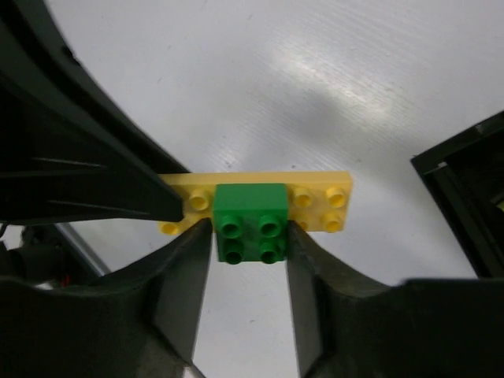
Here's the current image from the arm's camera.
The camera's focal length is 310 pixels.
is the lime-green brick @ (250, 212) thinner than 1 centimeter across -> No.
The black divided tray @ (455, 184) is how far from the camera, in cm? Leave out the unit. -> 21
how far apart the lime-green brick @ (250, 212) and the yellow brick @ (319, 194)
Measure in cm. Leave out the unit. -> 3
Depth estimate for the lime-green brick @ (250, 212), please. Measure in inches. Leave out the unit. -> 5
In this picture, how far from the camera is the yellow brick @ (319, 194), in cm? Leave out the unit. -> 14
